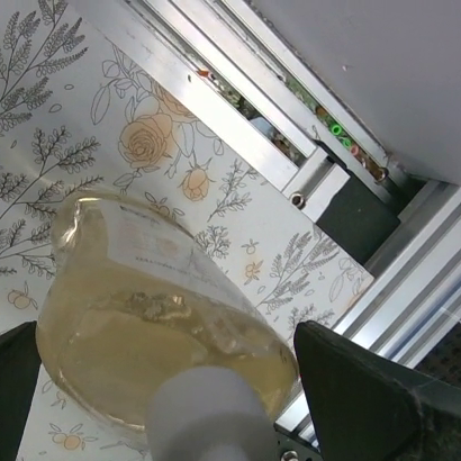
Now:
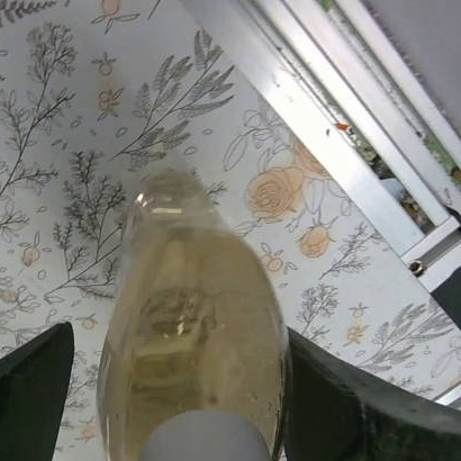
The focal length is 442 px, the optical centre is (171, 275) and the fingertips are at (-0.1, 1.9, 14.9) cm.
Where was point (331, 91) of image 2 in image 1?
[186, 40]
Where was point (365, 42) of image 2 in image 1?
out of view
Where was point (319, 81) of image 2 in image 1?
[174, 31]
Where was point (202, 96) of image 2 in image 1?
[57, 50]
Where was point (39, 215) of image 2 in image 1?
out of view
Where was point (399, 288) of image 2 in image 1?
[283, 219]
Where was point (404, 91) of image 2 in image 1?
[257, 37]
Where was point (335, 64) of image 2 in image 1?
[187, 16]
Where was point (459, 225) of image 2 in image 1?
[327, 154]
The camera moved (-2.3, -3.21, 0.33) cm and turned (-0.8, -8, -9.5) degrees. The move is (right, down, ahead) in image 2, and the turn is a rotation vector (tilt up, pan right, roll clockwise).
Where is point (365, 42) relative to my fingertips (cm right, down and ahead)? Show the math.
Match in image 1: out of view, so can't triangulate
Estimated depth ~ 25.9 cm
Right of the camera ~ 11.6 cm
Down from the camera ~ -13.9 cm
From the fingertips = (right, down, depth) - fingertips = (11.6, -13.9, 25.9) - (-0.1, 1.9, 14.9) = (11.7, -15.8, 11.0) cm
Would closing now pinch that exact spot? no
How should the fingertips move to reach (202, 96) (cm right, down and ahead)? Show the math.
Match in image 1: (57, 50)
Lens distortion: small
Without the rotation = (57, 50) rotated by (0.8, 8, 9.5) degrees = (158, 36)
Disparity in y = 36 - 96 = -60 px
Pixels from centre = 36 - 275 = -239 px
Depth = (focal length * move down - pixels from centre * move ahead) / disparity = (442 * (-3.21) - (-239) * 0.33) / (-60) = (-1418.82 - (-78.87)) / (-60) = -1339.95 / (-60) = 22.3 cm
Right of the camera = (x - centre x) * depth / focal length = (202 - 171) * 22.3 / 442 = 1.6 cm
Down from the camera = (y - centre y) * depth / focal length = (96 - 275) * 22.3 / 442 = -9.0 cm
From the fingertips = (right, down, depth) - fingertips = (1.6, -9.0, 22.3) - (-0.1, 1.9, 14.9) = (1.7, -10.9, 7.4) cm
Would closing now pinch that exact spot? no
